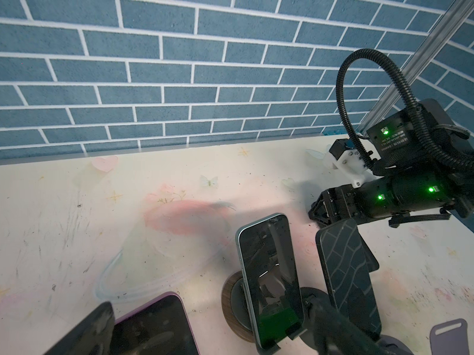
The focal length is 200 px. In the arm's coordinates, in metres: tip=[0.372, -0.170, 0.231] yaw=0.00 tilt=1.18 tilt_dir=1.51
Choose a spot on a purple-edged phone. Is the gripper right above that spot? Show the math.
Purple-edged phone: at (154, 329)
Where the gripper would land: (189, 343)
Offset right in the image ≈ -0.032 m
Offset up in the image ≈ 0.007 m
Image right, in the arm's axes = (cos(yaw), sin(yaw)) = (cos(0.00), sin(0.00)) = (1.000, 0.000)
Image up, in the arm's axes = (-sin(yaw), cos(yaw)) = (0.000, 1.000)
Move = offset right · image right + offset up · image up = -0.032 · (1.000, 0.000) + 0.007 · (0.000, 1.000) = (-0.032, 0.007) m
Goal = tip + move = (0.372, -0.170) + (-0.032, 0.007) = (0.340, -0.163) m
Length of the move = √((-0.032)² + 0.007²) = 0.033 m
Lined up (within 0.02 m)? 0.033 ≥ 0.02, so no
